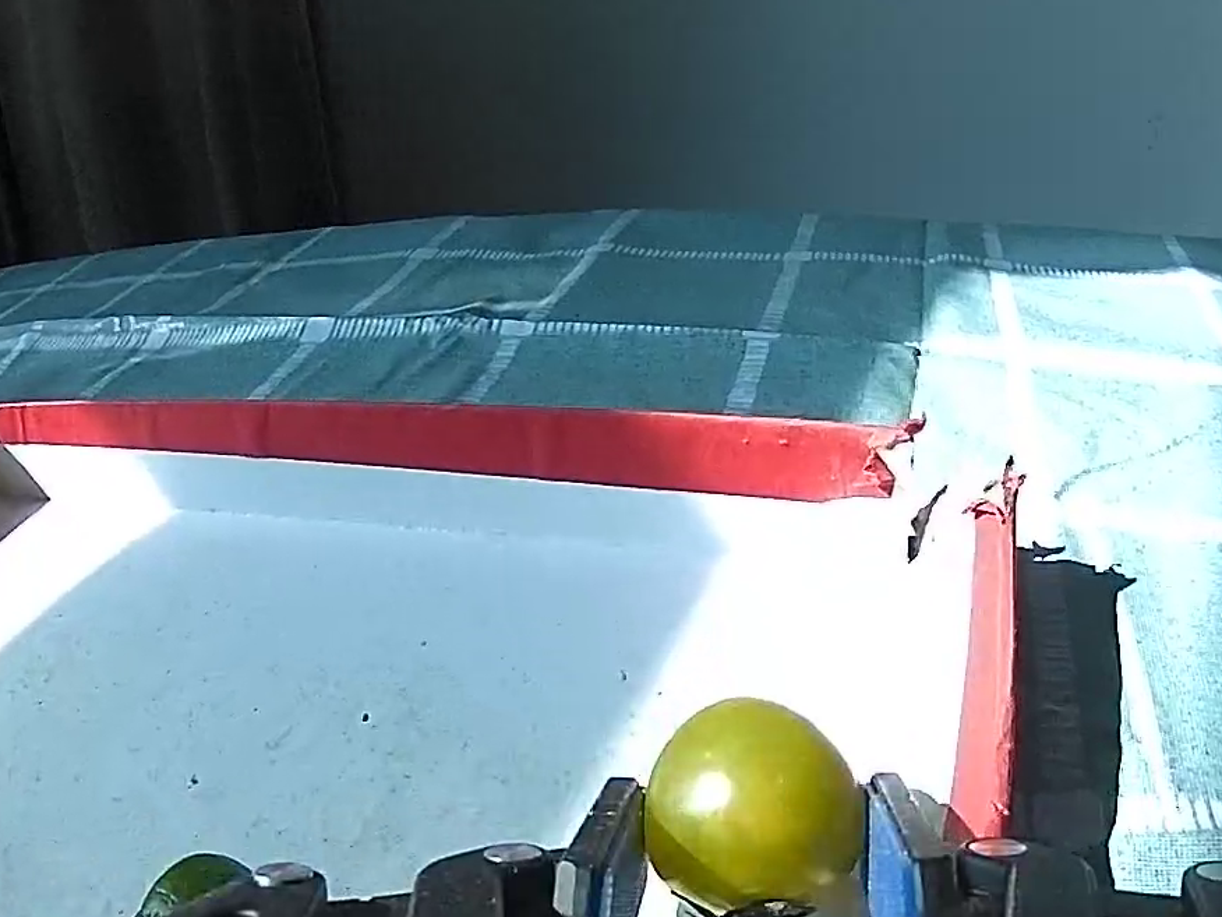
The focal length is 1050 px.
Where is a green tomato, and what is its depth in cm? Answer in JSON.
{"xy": [751, 800], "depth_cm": 13.1}
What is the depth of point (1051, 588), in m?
0.243
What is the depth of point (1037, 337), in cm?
36.8
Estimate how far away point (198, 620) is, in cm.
24.0
